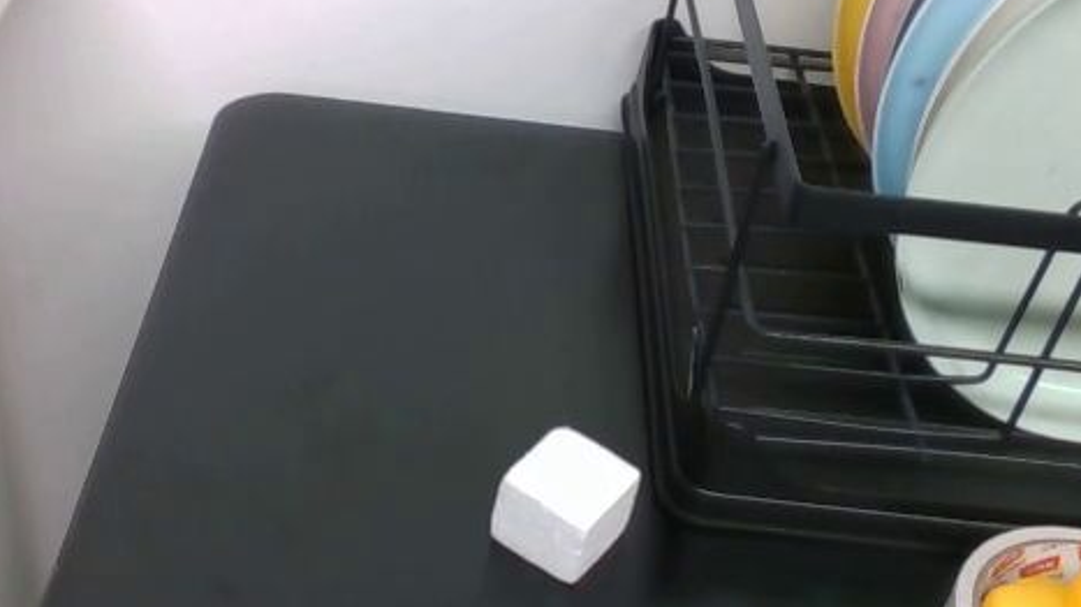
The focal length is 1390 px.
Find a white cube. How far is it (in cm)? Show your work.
Pixel: (565, 501)
Edge pixels: (528, 559), (599, 445)
Span in pixels = sqrt((599 - 528)^2 + (559 - 445)^2) = 134 px
True span: about 4.5 cm
Distance = focal length * true span / span in pixels = 1390 * 4.5 / 134 = 46.7 cm
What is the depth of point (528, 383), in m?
0.54
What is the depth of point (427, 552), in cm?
46.6
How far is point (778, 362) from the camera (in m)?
0.55
